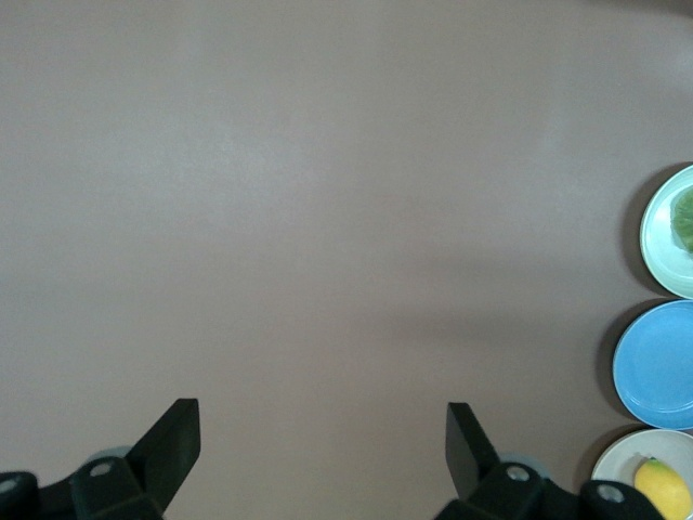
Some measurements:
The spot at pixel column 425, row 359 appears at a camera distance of 64 centimeters.
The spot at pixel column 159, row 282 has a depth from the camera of 62 centimeters.
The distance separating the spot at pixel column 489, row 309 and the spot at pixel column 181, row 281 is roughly 46 centimeters.
